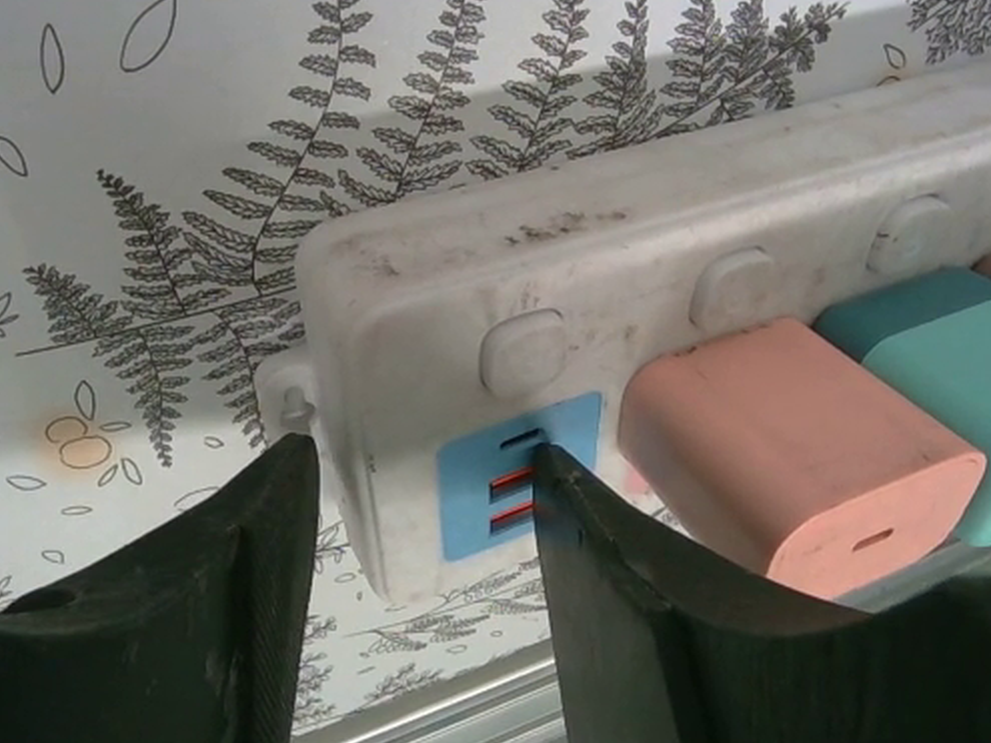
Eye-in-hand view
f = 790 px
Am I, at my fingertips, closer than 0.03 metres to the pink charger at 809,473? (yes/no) No.
